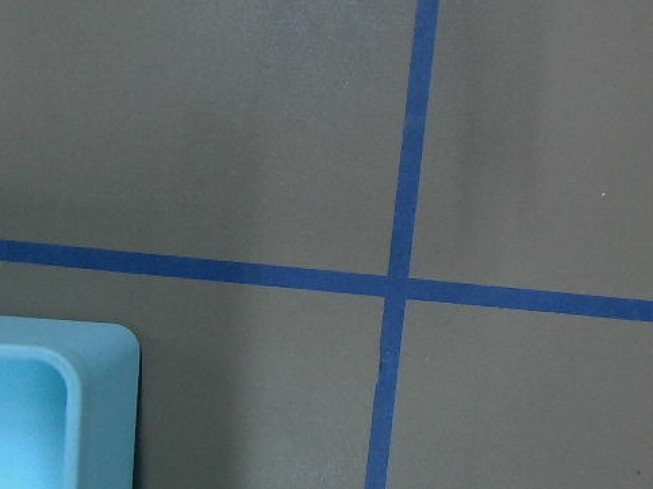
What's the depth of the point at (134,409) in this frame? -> 28.5 cm
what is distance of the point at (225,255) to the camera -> 29.6 cm
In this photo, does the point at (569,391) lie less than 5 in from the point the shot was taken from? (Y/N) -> N
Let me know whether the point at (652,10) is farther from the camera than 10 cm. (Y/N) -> Y
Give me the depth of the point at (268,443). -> 29.9 cm
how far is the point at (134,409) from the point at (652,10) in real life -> 30.8 cm
